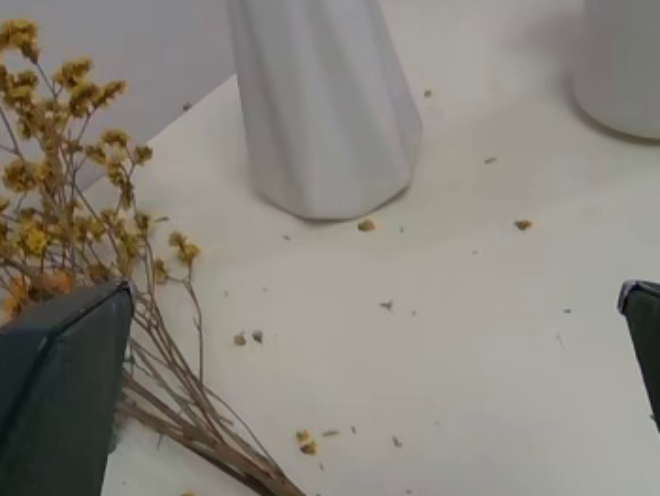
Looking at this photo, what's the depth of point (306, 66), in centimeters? Around 28 centimeters.
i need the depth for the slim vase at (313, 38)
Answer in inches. 11 inches or so.
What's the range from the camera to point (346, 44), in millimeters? It's about 280 millimeters away.
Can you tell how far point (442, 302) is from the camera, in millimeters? I'd estimate 285 millimeters.
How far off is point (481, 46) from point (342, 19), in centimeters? Around 15 centimeters, point to point.
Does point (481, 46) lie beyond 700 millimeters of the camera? Nope.
